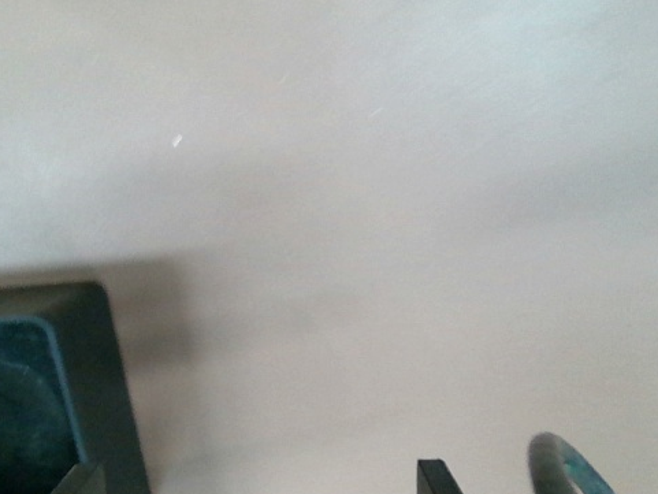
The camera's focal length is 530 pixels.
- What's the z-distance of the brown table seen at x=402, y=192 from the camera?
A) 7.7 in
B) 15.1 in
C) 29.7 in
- B)
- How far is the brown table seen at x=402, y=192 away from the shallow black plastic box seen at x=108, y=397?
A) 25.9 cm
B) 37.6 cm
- A)
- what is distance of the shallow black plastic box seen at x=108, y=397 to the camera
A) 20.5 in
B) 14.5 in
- B)
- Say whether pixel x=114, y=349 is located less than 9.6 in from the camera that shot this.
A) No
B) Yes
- A)
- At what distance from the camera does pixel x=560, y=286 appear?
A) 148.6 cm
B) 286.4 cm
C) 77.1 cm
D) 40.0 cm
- D)
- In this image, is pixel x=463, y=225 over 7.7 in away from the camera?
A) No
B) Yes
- B)
